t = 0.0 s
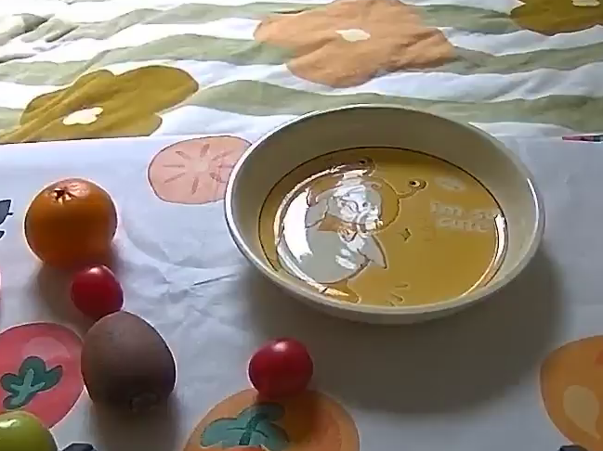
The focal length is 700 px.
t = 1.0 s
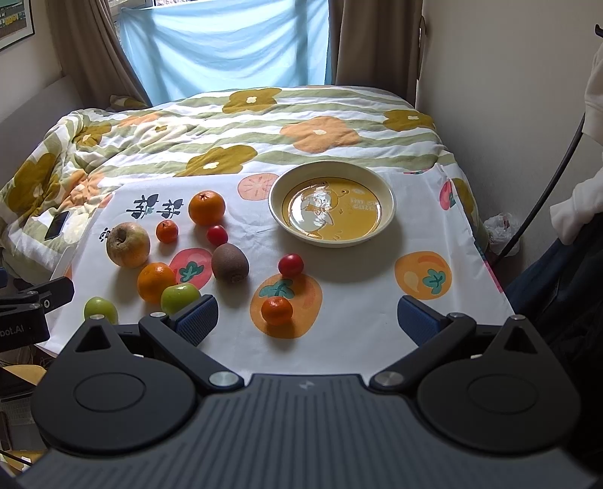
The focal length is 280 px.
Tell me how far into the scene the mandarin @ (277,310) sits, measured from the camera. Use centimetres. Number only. 31
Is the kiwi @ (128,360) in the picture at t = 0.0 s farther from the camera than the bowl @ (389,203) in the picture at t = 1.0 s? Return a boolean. false
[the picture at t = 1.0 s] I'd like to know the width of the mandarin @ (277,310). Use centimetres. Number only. 4
